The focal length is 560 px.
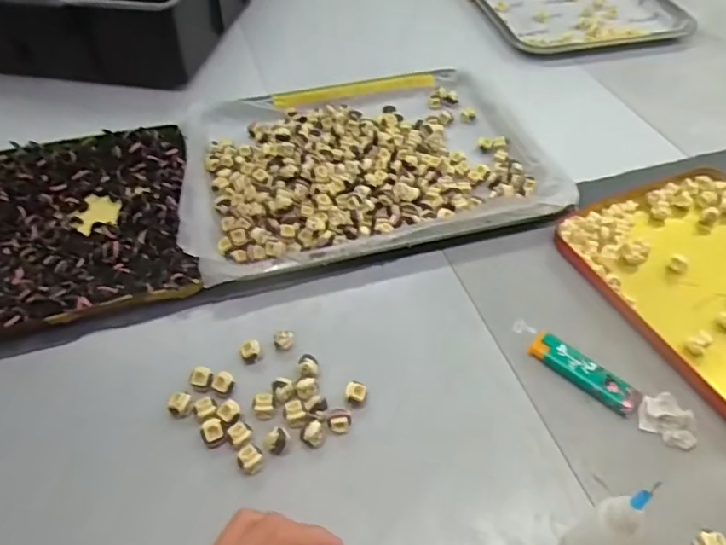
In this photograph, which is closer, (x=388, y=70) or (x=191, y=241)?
(x=191, y=241)

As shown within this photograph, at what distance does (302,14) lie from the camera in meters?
0.793

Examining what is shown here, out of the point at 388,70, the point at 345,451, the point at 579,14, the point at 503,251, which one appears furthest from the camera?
the point at 579,14

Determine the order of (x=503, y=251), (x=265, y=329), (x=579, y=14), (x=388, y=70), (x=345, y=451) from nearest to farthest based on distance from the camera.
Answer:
1. (x=345, y=451)
2. (x=265, y=329)
3. (x=503, y=251)
4. (x=388, y=70)
5. (x=579, y=14)

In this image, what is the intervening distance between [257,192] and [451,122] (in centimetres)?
25.4

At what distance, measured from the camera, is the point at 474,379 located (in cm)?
42.9

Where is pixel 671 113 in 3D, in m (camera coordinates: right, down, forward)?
(0.440, -0.228, 0.804)

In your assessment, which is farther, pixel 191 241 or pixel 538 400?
pixel 191 241

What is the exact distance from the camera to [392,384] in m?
0.424

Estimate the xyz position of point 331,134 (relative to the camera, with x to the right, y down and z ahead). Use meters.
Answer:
(-0.033, -0.144, 0.574)

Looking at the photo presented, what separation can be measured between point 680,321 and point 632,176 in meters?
0.165

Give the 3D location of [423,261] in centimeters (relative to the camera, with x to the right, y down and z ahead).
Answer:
(5.4, -1.1, 50.2)

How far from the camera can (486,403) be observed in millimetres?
416

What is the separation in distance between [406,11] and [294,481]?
669 millimetres

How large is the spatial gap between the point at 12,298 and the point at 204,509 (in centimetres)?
23.5

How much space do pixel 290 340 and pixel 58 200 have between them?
28.0 cm

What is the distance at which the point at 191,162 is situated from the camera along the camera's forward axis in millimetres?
525

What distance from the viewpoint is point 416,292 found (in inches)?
18.97

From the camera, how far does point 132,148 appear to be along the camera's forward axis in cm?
55.2

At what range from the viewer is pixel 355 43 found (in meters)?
0.749

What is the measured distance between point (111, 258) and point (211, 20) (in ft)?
1.271

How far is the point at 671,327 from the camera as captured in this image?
0.469 m

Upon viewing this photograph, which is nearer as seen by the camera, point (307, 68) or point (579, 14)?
point (307, 68)
